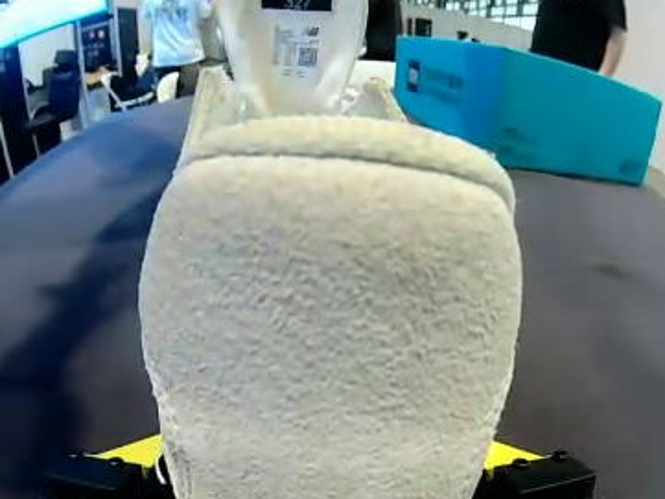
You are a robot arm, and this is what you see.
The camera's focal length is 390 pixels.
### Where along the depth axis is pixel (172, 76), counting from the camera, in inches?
59.8 inches

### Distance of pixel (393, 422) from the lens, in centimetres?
5.7 centimetres

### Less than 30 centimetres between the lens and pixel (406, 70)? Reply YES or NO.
NO

